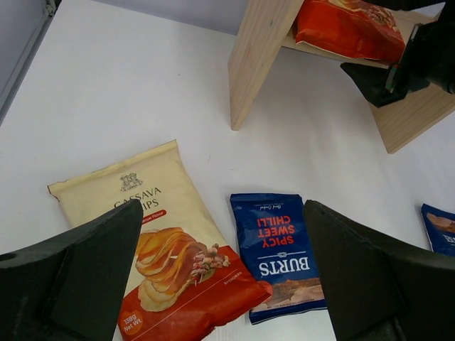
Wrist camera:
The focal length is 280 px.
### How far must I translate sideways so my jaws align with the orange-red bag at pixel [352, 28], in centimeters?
16.7 centimeters to the right

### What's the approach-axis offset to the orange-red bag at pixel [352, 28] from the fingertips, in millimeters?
307 millimeters

